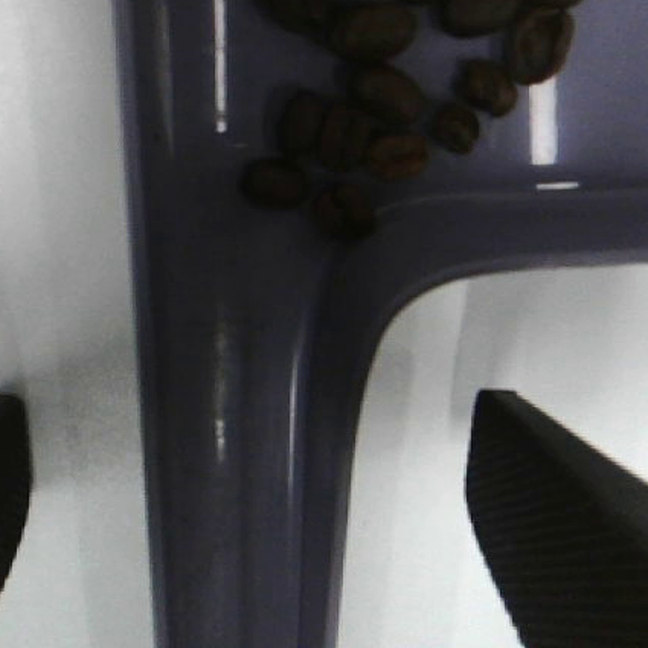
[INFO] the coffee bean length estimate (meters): 0.014
